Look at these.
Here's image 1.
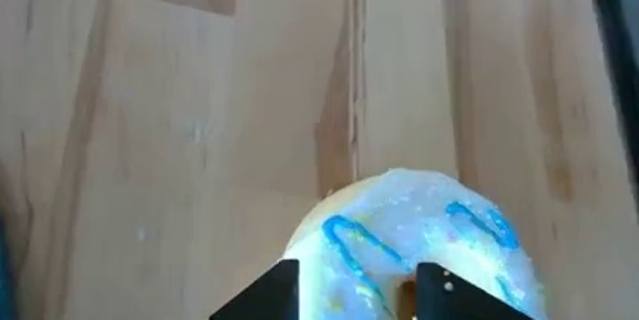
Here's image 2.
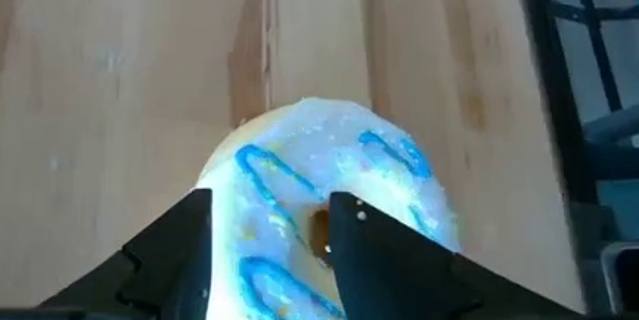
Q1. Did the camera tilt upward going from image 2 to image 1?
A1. yes

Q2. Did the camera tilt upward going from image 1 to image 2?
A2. no

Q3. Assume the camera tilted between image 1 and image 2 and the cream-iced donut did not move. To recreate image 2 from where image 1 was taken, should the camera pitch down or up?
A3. down

